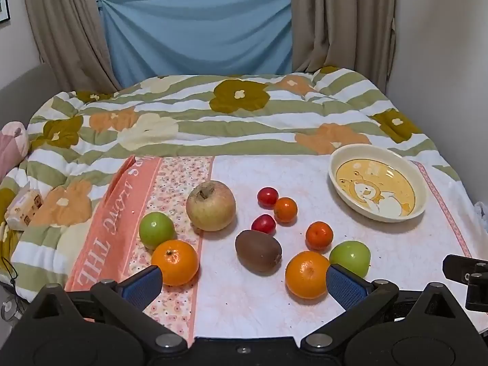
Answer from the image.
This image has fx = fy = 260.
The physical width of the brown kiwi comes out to 61 mm.
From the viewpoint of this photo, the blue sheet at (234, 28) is 1245 mm away.
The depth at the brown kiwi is 315 mm.
